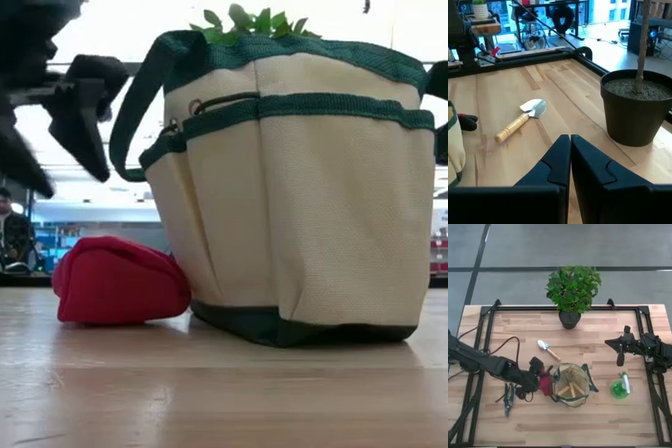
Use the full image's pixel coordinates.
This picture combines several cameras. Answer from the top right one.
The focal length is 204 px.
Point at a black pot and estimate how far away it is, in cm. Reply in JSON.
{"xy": [639, 106], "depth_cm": 28.7}
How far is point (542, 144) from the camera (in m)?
0.354
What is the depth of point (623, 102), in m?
0.295
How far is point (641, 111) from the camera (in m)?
0.290
